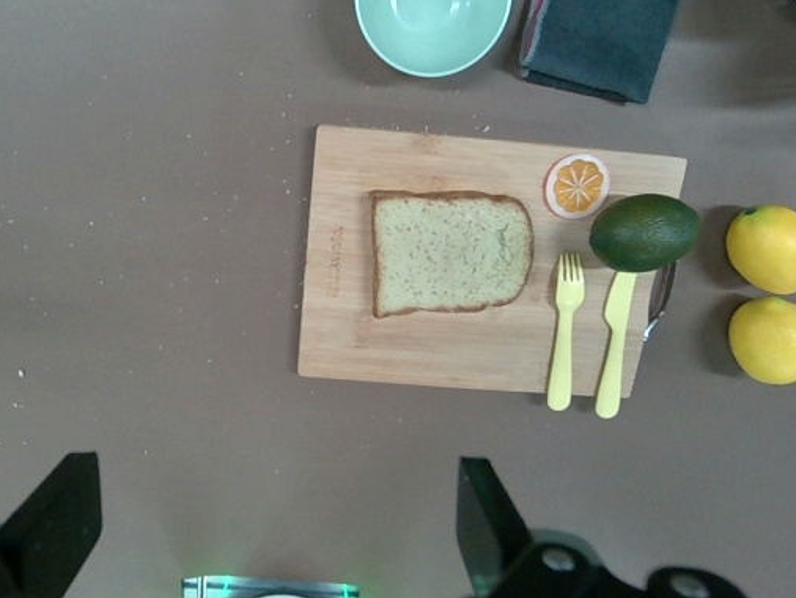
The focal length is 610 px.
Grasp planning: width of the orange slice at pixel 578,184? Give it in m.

0.056 m

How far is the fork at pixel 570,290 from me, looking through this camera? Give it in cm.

55.2 cm

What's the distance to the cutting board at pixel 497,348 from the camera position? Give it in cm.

58.0 cm

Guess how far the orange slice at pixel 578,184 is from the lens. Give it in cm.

53.3 cm

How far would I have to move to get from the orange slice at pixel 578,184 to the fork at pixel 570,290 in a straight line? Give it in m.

0.096 m

